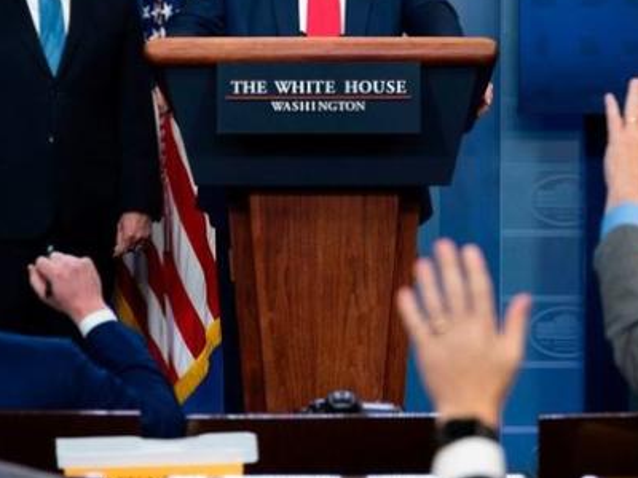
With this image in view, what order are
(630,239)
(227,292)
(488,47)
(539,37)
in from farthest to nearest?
(539,37)
(227,292)
(488,47)
(630,239)

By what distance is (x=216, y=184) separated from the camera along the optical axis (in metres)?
4.57

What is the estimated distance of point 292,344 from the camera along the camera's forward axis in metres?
4.57

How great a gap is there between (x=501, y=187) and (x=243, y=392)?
2.77m

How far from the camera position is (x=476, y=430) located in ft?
6.32

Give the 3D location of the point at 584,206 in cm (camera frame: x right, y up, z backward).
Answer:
(91, 11, -752)

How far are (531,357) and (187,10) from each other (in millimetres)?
2794

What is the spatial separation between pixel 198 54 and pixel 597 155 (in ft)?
10.4

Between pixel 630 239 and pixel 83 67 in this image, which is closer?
pixel 630 239

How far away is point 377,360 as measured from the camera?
4.55 metres

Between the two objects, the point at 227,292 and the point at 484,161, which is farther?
the point at 484,161

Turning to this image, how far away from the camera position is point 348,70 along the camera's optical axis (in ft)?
14.7

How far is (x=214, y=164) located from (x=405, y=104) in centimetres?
42

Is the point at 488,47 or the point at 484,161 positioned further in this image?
the point at 484,161

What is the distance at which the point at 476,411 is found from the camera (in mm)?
1925

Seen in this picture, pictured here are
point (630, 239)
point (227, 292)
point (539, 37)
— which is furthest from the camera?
point (539, 37)

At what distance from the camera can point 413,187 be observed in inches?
182

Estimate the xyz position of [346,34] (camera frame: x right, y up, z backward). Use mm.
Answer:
(67, 490, -5251)

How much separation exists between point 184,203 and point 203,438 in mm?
3498

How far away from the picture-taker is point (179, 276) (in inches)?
250

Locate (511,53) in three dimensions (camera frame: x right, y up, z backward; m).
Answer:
(0.65, 0.63, -7.47)

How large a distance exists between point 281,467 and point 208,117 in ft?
4.78

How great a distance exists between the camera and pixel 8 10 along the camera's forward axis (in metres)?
5.98
